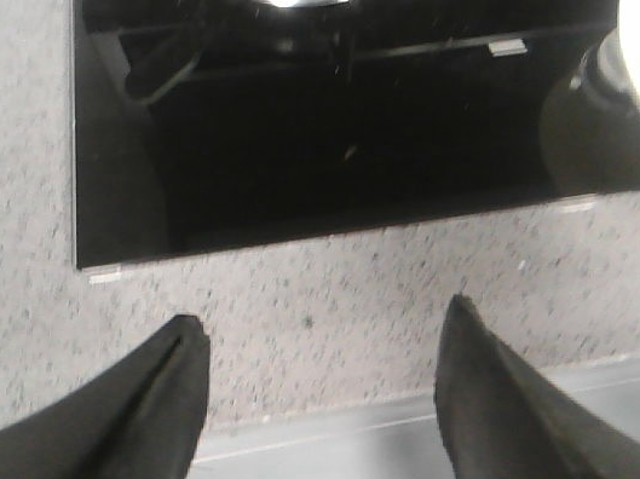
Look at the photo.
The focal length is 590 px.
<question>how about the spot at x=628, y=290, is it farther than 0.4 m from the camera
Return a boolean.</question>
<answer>false</answer>
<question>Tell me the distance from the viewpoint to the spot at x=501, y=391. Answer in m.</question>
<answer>0.095</answer>
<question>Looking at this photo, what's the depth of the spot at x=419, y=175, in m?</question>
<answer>0.315</answer>
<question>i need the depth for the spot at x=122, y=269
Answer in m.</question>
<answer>0.297</answer>
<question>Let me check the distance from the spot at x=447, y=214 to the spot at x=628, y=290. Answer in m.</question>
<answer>0.098</answer>
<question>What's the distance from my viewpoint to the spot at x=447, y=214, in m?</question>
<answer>0.308</answer>
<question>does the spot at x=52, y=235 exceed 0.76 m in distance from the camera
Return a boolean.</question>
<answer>false</answer>
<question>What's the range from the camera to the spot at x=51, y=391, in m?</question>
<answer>0.276</answer>
